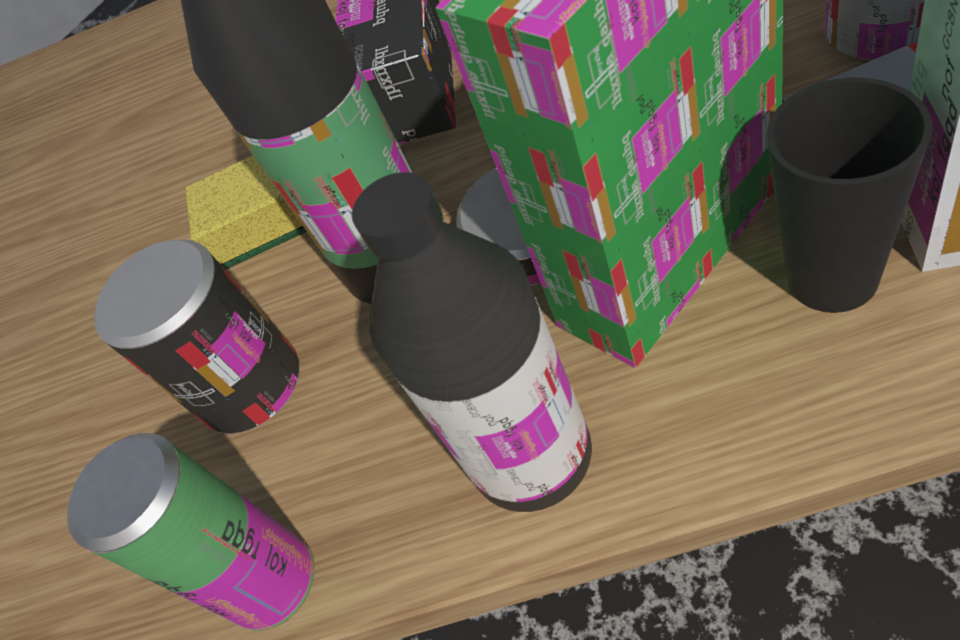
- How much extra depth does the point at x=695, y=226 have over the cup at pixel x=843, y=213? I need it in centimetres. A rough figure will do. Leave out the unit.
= 7
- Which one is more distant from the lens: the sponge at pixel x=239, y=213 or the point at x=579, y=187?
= sponge at pixel x=239, y=213
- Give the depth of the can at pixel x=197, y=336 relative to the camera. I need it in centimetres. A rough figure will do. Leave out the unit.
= 43
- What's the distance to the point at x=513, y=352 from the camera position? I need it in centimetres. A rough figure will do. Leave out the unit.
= 31
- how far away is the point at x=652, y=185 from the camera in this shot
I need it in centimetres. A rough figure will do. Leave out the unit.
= 37
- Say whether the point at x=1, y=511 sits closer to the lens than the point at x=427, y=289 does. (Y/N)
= N
